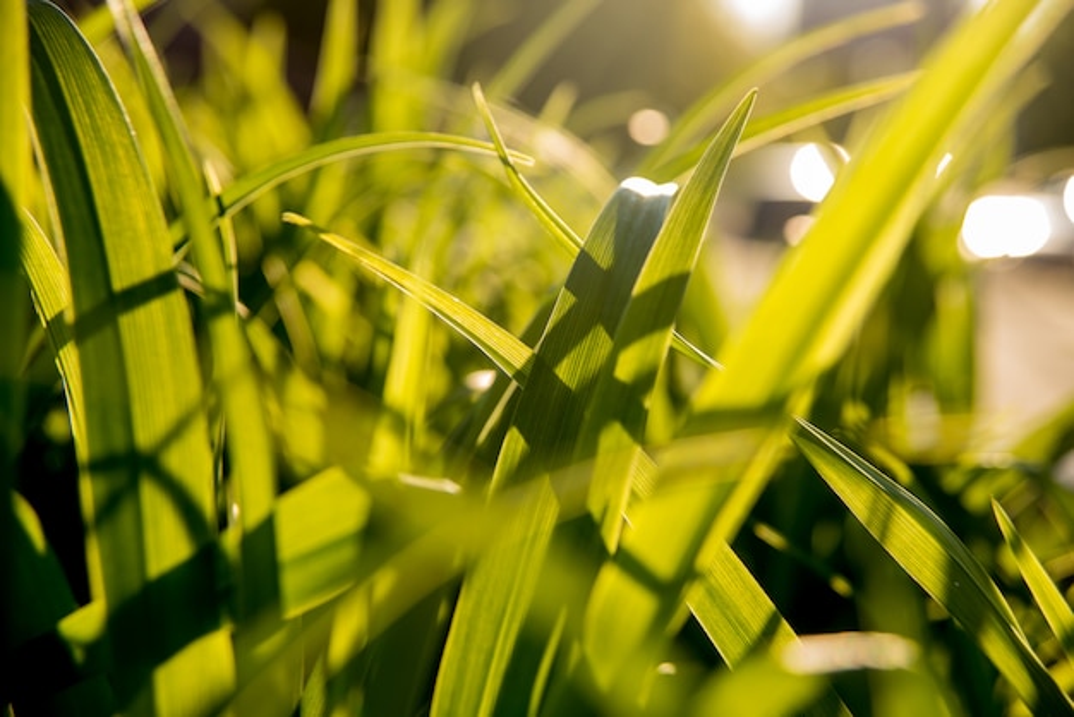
sensor-to-blurred green leaf @ (x=551, y=215) distance = 38 centimeters
